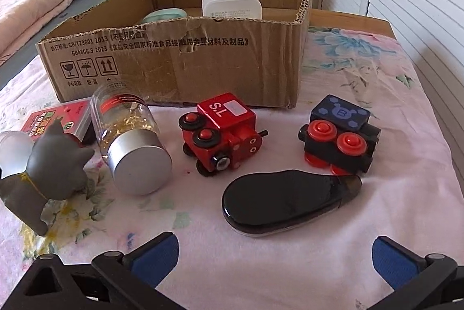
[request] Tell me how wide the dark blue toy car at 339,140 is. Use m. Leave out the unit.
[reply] 0.047
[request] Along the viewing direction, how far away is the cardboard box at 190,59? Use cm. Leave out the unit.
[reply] 21.3
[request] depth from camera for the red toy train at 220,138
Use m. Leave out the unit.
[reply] 0.187
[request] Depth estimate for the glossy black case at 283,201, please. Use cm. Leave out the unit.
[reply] 17.4
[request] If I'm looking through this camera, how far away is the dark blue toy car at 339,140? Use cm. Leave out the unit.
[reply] 18.9
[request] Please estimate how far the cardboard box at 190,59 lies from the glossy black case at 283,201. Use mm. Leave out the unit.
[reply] 129
